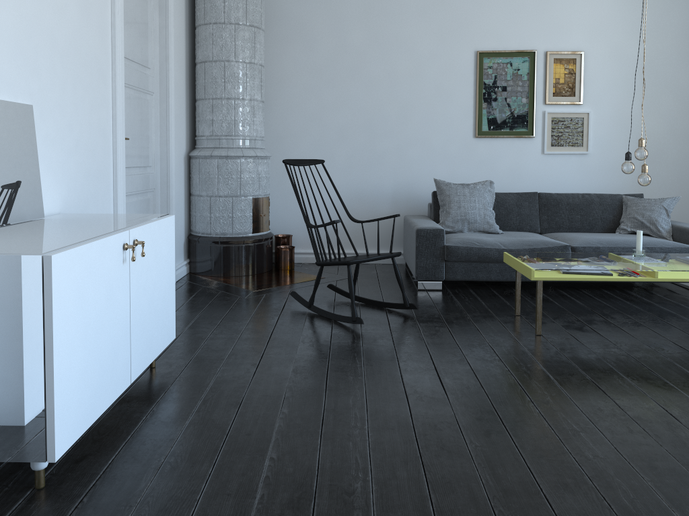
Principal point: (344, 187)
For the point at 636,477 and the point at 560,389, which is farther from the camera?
the point at 560,389

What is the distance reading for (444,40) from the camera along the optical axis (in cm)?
558

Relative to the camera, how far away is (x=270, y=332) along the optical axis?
3438 mm

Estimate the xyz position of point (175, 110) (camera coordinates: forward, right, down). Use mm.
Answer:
(4796, -1370, -624)

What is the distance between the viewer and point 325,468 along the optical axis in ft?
6.36

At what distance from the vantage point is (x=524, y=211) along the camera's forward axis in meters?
5.24

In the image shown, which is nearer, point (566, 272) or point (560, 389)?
point (560, 389)

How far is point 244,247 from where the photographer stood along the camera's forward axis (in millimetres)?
5032

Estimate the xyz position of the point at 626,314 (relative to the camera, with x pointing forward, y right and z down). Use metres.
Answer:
(3.90, 1.85, 0.83)

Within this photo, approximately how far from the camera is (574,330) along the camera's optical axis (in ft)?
11.5

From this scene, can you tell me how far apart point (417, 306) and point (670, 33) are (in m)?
3.73

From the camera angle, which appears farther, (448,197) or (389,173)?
(389,173)

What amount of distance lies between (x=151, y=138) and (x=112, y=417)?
248 centimetres

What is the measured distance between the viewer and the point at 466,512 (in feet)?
5.59

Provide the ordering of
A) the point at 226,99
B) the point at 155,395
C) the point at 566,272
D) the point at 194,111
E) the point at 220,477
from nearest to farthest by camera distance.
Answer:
the point at 220,477 < the point at 155,395 < the point at 566,272 < the point at 226,99 < the point at 194,111

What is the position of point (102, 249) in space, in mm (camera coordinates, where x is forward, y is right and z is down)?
(2050, -837, 215)

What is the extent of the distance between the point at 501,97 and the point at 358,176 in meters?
1.54

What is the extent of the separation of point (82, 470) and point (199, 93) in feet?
12.0

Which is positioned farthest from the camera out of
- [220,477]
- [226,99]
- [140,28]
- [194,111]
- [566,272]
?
[194,111]

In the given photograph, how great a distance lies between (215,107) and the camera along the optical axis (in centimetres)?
501

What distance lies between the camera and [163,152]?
15.0 feet

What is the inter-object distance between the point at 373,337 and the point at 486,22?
3474 millimetres

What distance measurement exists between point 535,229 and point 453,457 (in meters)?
3.50
